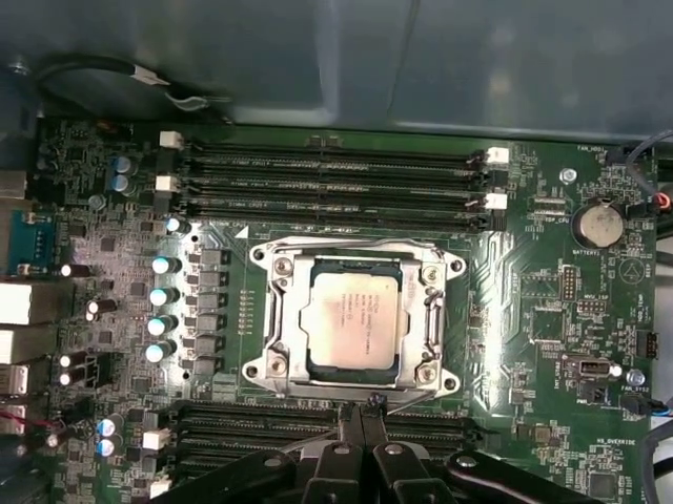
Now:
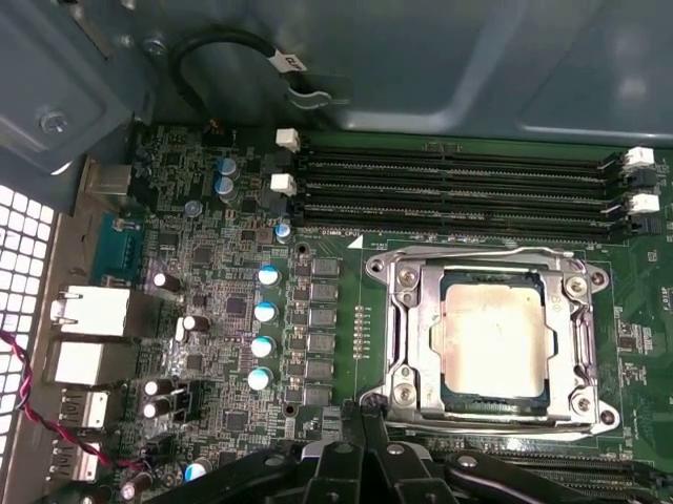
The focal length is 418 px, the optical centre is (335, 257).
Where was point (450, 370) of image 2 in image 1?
[315, 346]
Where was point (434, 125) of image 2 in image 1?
[315, 120]
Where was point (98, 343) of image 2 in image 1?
[10, 330]
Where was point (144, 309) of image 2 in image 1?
[58, 293]
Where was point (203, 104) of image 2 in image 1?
[88, 110]
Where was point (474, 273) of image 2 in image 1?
[345, 261]
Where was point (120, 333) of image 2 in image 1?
[26, 322]
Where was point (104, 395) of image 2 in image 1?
[25, 368]
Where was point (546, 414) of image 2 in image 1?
[395, 382]
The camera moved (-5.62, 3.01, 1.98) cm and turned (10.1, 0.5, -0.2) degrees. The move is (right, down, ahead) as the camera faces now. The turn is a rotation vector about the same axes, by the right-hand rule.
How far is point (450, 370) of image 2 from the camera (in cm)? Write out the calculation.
In image 1: (315, 346)
Lens distortion: small
Without the rotation = (315, 346) rotated by (-10.1, -0.5, 0.2) degrees = (310, 427)
Parallax in x = 310 - 450 = -140 px
Pixels from centre = 310 - 335 = -25 px
Depth = (focal length · move right - pixels from centre · move ahead) / parallax = (418 · (-5.62) - (-25) · 1.98) / (-140) = (-2349.16 - (-49.5)) / (-140) = -2299.66 / (-140) = 16.4 cm
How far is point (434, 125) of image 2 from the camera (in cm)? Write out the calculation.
In image 1: (315, 120)
Lens distortion: small
Without the rotation = (315, 120) rotated by (-10.1, -0.5, 0.2) degrees = (313, 198)
Parallax in x = 313 - 434 = -121 px
Pixels from centre = 313 - 335 = -22 px
Depth = (focal length · move right - pixels from centre · move ahead) / parallax = (418 · (-5.62) - (-22) · 1.98) / (-121) = (-2349.16 - (-43.56)) / (-121) = -2305.6 / (-121) = 19.1 cm
